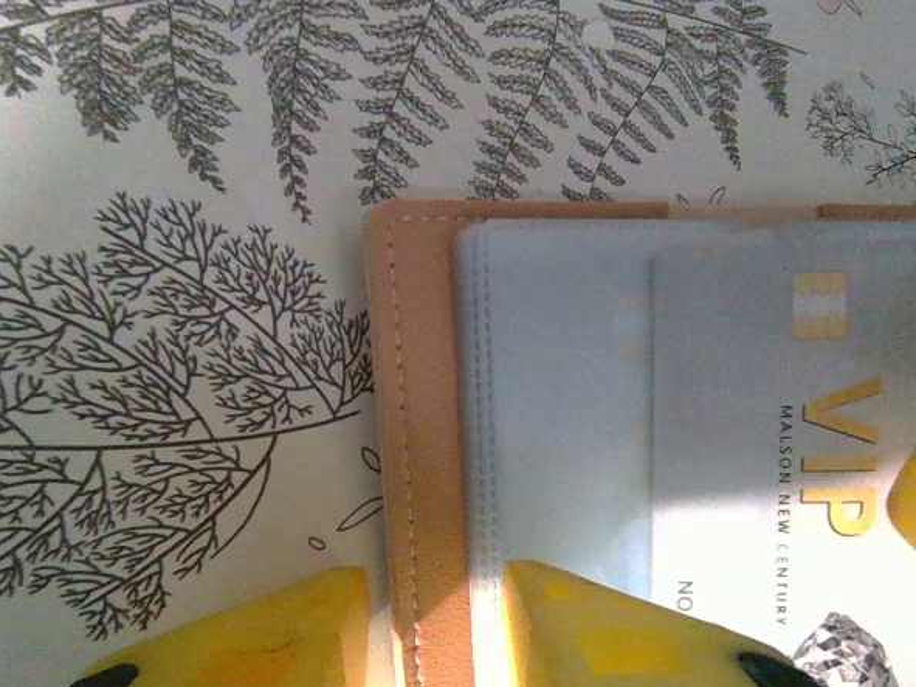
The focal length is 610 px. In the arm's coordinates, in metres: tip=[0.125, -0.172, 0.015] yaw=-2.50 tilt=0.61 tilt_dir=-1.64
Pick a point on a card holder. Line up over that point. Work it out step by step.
Card holder: pixel (420, 386)
Spot straight below the gripper: (436, 594)
Error right in the picture ≈ -0.003 m
Error up in the picture ≈ 0.032 m
Picture right, in the arm's axes = (cos(yaw), sin(yaw)) = (cos(-2.50), sin(-2.50)) = (-0.801, -0.598)
Picture up, in the arm's axes = (-sin(yaw), cos(yaw)) = (0.598, -0.801)
Move = error right × picture right + error up × picture up = -0.003 × (-0.801, -0.598) + 0.032 × (0.598, -0.801) = (0.022, -0.024) m
New position = tip + move = (0.125, -0.172) + (0.022, -0.024) = (0.147, -0.196) m
Length of the move = √(0.022² + (-0.024)²) = 0.033 m
Lined up to begin with (within 0.02 m)? 0.033 ≥ 0.02, so no
